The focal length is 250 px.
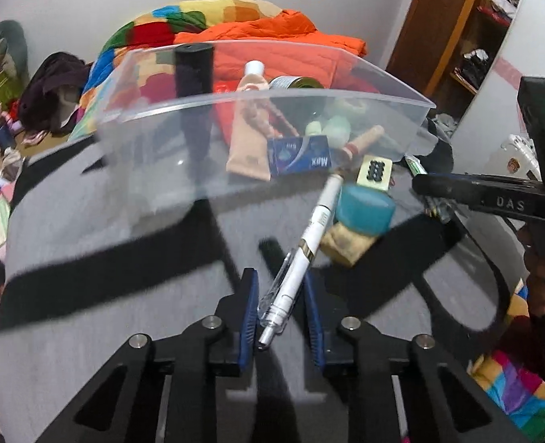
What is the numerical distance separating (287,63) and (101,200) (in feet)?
0.80

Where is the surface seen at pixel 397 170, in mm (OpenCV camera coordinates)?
(120, -49, 213)

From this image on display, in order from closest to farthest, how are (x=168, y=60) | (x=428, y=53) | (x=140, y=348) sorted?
(x=140, y=348) → (x=168, y=60) → (x=428, y=53)

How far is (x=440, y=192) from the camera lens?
0.531ft

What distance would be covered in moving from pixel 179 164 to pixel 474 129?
1494 millimetres

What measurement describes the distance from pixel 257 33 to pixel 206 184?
1.812 feet

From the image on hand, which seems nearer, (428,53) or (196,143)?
(196,143)

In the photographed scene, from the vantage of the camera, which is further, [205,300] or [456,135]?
[456,135]

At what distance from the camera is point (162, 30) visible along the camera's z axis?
531 millimetres

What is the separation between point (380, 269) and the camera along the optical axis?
5.53 inches

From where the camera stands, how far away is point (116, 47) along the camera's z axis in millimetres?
483

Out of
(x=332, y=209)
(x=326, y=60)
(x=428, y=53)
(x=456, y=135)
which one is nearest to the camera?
(x=332, y=209)

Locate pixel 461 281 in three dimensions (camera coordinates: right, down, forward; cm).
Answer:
(13.9, 4.6, 13.9)

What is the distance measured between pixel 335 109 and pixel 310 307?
0.12m

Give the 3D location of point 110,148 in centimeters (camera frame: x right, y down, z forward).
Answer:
(-8.1, -3.5, 9.9)

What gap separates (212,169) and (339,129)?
0.293 ft

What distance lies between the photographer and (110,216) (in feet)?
0.45

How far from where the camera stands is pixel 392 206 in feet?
0.46

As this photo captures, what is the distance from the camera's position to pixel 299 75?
0.872ft

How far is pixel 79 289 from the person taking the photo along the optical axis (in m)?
0.10

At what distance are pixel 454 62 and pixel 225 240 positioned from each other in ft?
5.32

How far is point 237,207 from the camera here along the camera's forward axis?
16.1 centimetres

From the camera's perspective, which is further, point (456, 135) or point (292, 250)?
point (456, 135)
